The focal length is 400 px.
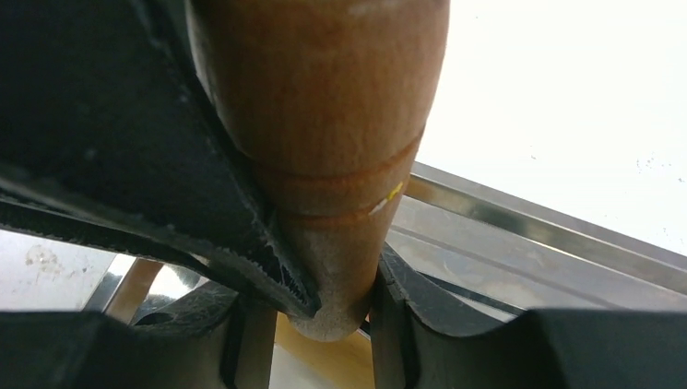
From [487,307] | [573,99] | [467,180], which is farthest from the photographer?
[573,99]

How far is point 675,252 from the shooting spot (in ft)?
0.834

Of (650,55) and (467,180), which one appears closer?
(467,180)

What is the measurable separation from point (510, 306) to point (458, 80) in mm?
165

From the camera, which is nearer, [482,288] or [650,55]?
[482,288]

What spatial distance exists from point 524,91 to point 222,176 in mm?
304

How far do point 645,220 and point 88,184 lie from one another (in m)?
0.315

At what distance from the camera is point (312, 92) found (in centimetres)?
4.7

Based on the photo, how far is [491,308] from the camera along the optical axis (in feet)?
0.726

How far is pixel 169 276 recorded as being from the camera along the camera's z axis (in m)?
0.205

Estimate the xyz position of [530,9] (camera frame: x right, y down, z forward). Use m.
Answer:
(0.163, -0.161, 0.351)

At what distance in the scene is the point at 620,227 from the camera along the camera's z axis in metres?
0.257

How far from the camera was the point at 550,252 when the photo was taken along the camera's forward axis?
0.795 ft

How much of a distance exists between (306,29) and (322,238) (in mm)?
37

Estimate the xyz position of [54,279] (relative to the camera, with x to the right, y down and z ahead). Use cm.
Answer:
(-14.7, 4.3, 19.7)

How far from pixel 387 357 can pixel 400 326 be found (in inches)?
0.76

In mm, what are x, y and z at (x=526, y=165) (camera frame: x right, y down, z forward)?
(121, -19, 270)

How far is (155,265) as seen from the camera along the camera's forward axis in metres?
0.208

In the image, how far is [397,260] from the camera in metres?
0.116

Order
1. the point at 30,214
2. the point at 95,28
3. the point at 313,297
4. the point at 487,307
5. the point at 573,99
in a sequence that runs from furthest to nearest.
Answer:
the point at 573,99 > the point at 487,307 > the point at 313,297 > the point at 30,214 > the point at 95,28

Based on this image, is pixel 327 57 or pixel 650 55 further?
pixel 650 55

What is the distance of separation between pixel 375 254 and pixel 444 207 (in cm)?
16.7

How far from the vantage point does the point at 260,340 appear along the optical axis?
10.0cm
